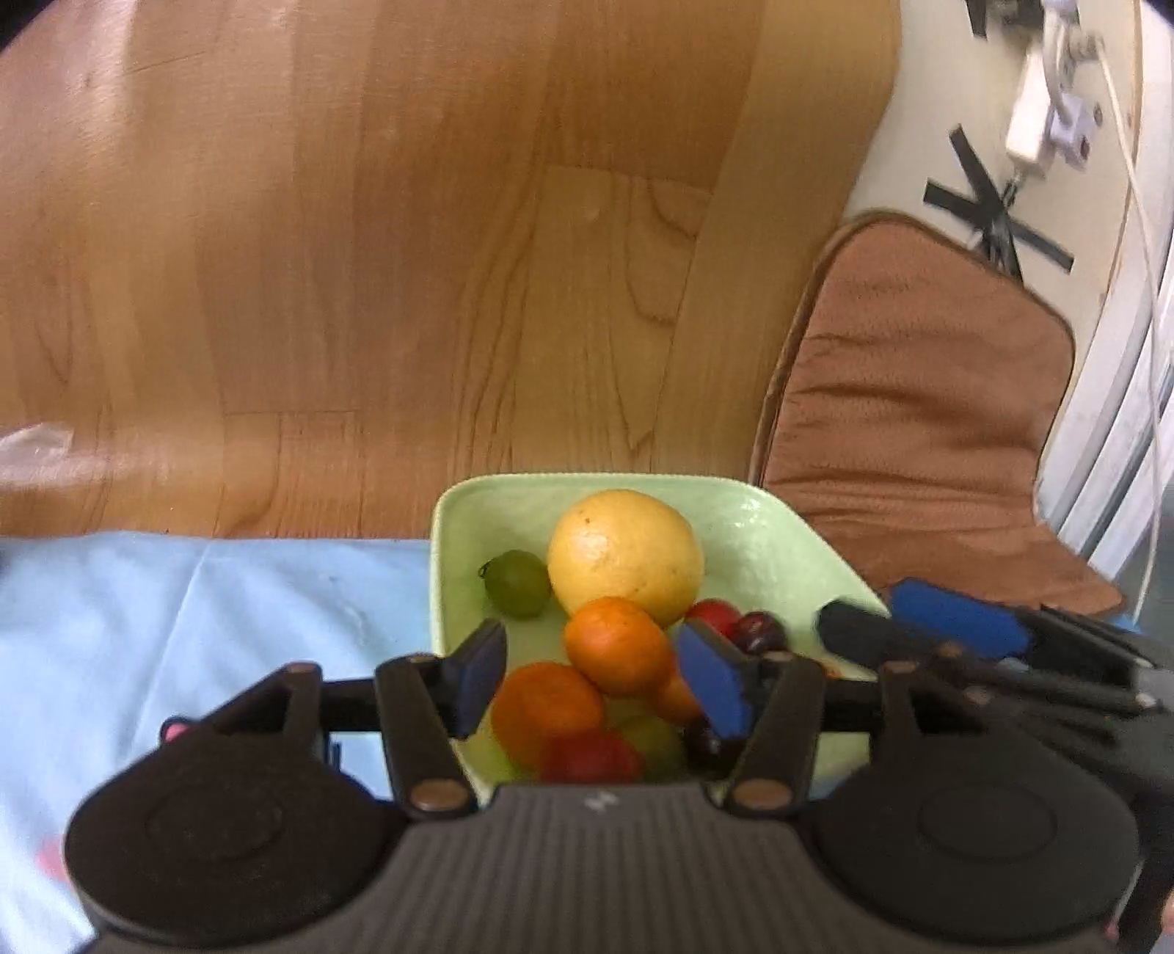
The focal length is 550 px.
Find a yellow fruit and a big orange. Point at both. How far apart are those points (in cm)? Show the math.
Yellow fruit: pixel (625, 544), depth ≈ 20.7 cm
Big orange: pixel (613, 641), depth ≈ 17.7 cm
Difference across the image ≈ 3.0 cm
Depth difference = 20.7 - 17.7 = 3.0 cm
Distance = sqrt(difference across the image^2 + depth difference^2) = sqrt(3.0^2 + 3.0^2) = 4.2 cm
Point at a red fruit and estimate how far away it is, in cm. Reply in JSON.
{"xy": [601, 756], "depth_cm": 14.5}
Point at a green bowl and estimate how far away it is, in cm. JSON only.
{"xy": [764, 558], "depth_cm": 27.2}
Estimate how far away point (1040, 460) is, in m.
0.457
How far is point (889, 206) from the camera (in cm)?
28.0
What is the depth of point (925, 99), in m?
0.237
